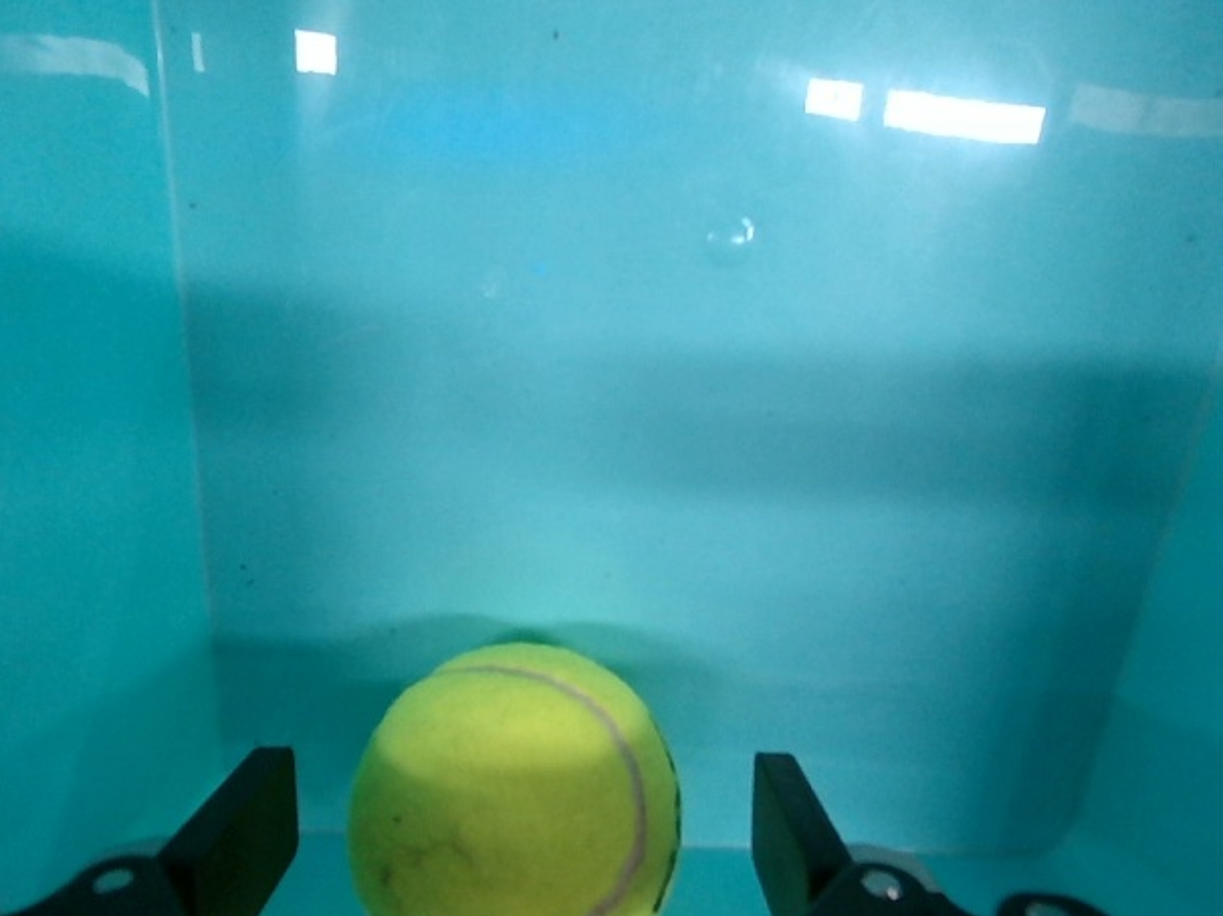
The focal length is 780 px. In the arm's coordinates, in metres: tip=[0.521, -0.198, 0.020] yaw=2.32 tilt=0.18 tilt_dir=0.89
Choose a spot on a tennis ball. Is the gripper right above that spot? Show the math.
Tennis ball: pixel (517, 804)
Spot straight below the gripper: (530, 771)
Offset right in the picture ≈ -0.001 m
Offset up in the picture ≈ 0.011 m (measured in the arm's xy plane; from this camera angle, the point appears below the landing spot)
Picture right, in the arm's axes = (cos(yaw), sin(yaw)) = (cos(2.32), sin(2.32)) = (-0.681, 0.732)
Picture up, in the arm's axes = (-sin(yaw), cos(yaw)) = (-0.732, -0.681)
Move = offset right × picture right + offset up × picture up = -0.001 × (-0.681, 0.732) + 0.011 × (-0.732, -0.681) = (-0.007, -0.008) m
Goal = tip + move = (0.521, -0.198) + (-0.007, -0.008) = (0.514, -0.206) m
Distance to move = √((-0.007)² + (-0.008)²) = 0.011 m
Lined up (within 0.02 m)? 0.011 < 0.02, so yes
